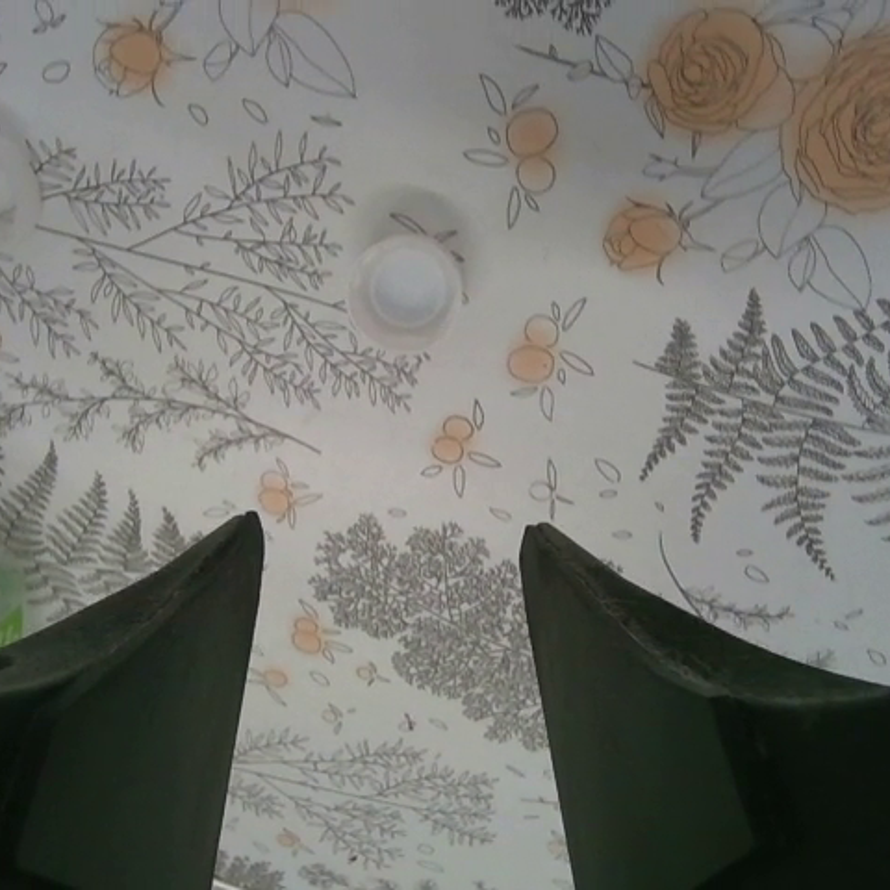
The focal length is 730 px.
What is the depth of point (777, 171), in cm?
17.7
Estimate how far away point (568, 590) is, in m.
0.107
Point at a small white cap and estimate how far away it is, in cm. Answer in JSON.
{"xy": [405, 288], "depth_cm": 20.3}
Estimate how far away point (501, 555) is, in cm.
23.8
